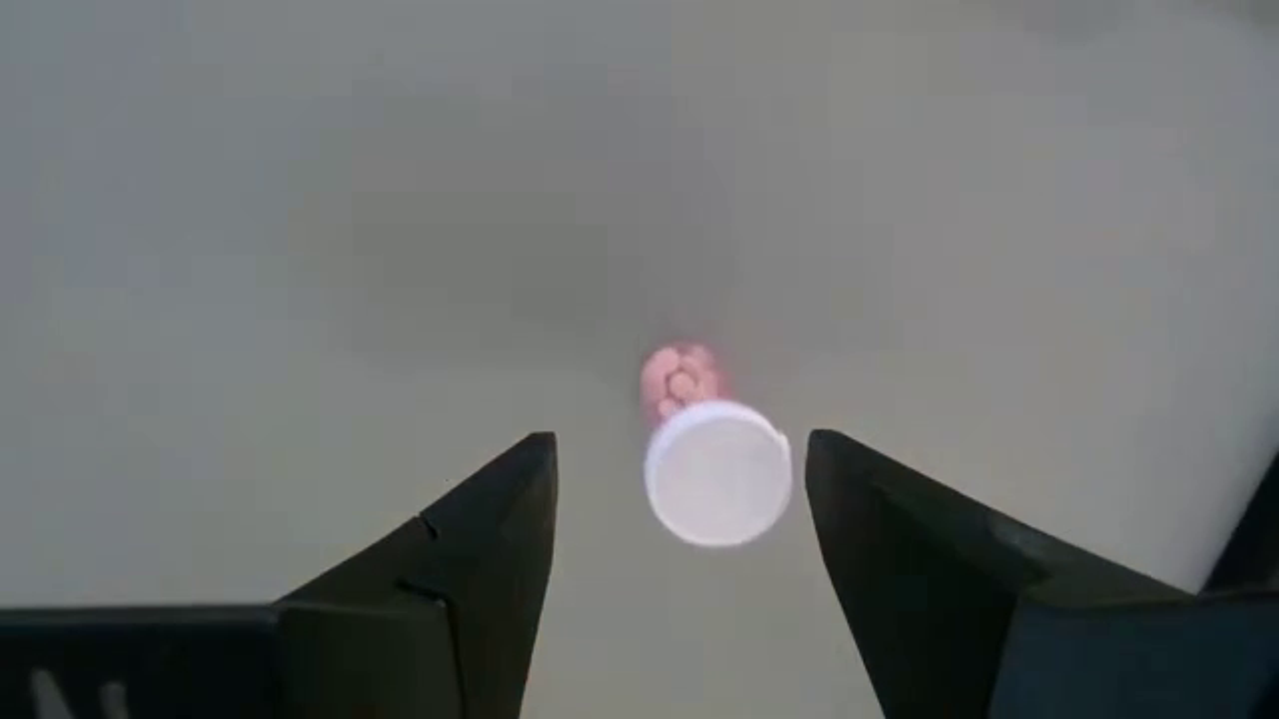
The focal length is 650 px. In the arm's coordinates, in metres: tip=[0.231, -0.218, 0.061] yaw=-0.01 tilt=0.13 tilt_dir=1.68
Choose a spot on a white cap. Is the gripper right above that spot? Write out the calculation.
White cap: at (716, 460)
Spot straight below the gripper: (692, 468)
Error right in the image: about 0.003 m
Error up in the image: about 0.004 m
Image right, in the arm's axes = (cos(yaw), sin(yaw)) = (cos(-0.01), sin(-0.01)) = (1.000, -0.010)
Image up, in the arm's axes = (-sin(yaw), cos(yaw)) = (0.010, 1.000)
Move = error right * image right + error up * image up = 0.003 * (1.000, -0.010) + 0.004 * (0.010, 1.000) = (0.003, 0.004) m
New position = tip + move = (0.231, -0.218) + (0.003, 0.004) = (0.234, -0.214) m
Distance to move = sqrt(0.003^2 + 0.004^2) = 0.005 m
Lined up (within 0.02 m)? 0.005 < 0.02, so yes
